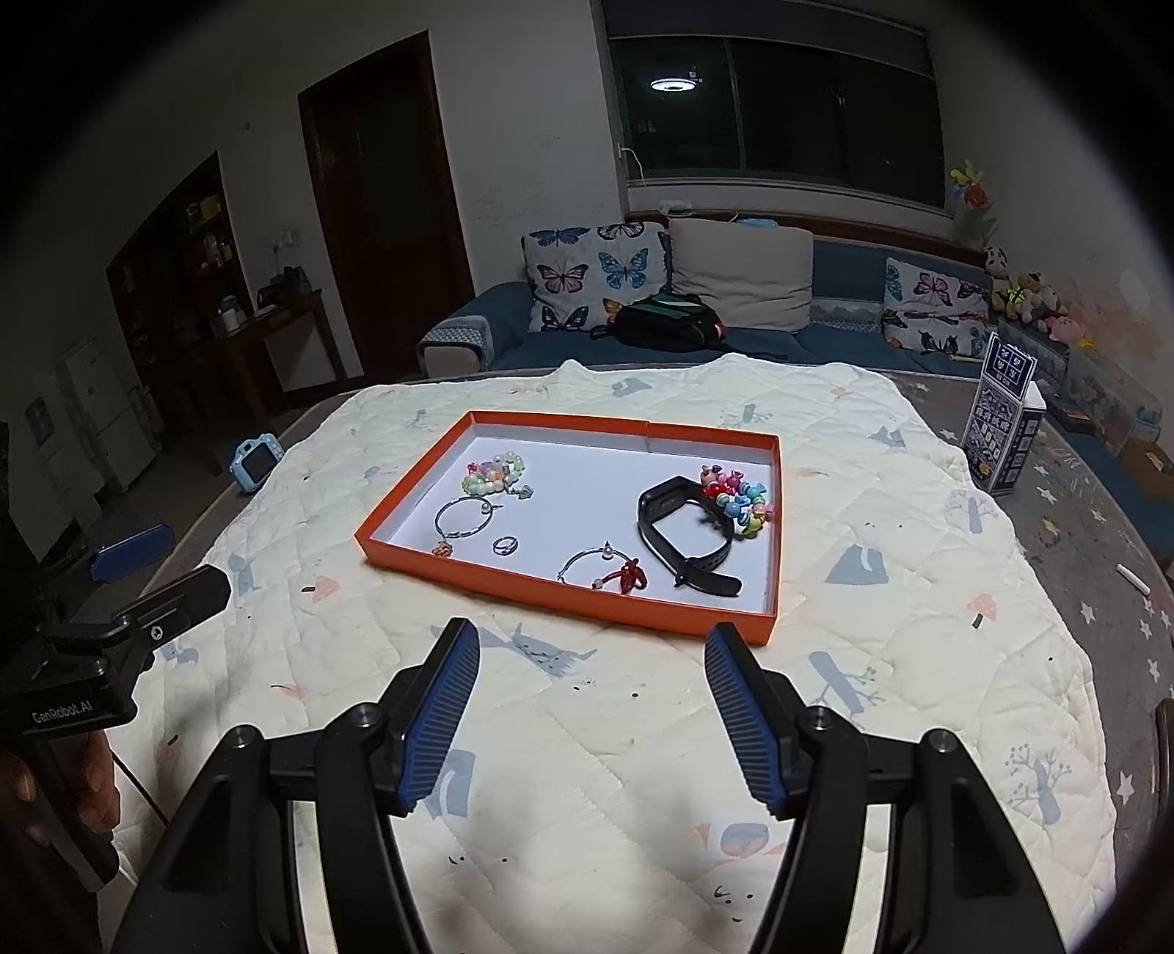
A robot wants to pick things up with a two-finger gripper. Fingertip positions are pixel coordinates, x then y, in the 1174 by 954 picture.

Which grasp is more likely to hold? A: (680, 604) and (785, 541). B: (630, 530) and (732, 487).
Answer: B

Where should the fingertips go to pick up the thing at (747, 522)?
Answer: [[649, 552], [757, 508]]

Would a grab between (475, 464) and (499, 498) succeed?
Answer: Yes

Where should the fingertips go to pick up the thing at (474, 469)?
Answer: [[478, 460], [511, 498]]

